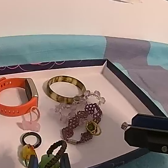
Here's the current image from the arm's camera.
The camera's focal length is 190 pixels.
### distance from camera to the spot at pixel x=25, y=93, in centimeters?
About 26.1 cm

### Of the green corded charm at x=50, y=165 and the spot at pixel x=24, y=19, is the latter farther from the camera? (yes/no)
Yes

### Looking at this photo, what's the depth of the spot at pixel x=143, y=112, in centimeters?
About 28.9 cm

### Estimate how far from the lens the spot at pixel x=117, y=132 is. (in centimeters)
About 24.5 cm

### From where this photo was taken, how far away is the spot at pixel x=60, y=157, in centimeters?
About 11.1 cm

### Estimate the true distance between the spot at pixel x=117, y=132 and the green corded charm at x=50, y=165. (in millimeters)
About 151 mm

